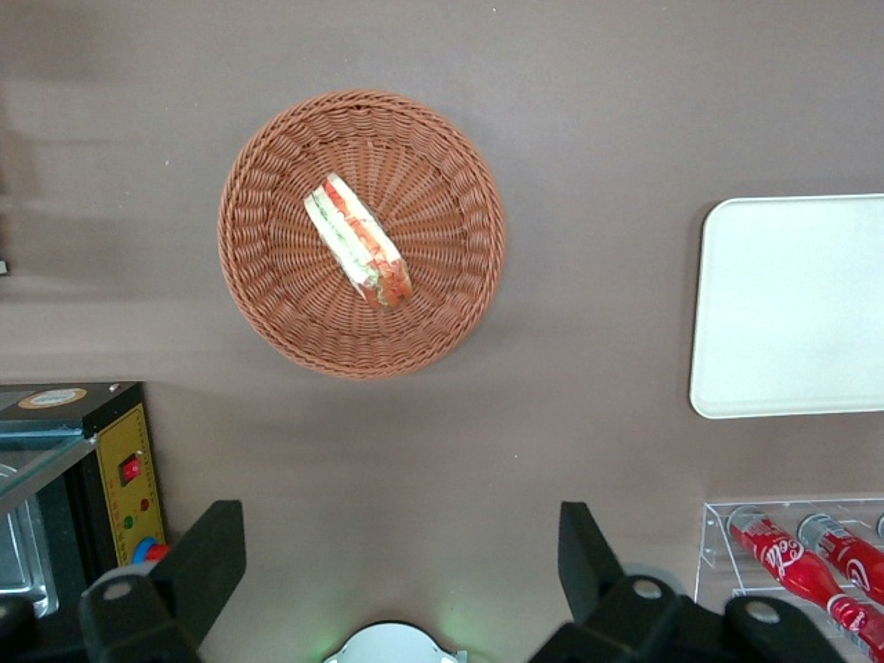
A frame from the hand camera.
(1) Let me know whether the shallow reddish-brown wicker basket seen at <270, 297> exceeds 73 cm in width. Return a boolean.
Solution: false
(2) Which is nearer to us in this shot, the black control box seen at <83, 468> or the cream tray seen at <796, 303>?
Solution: black control box
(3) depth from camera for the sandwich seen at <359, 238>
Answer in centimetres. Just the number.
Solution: 50.2
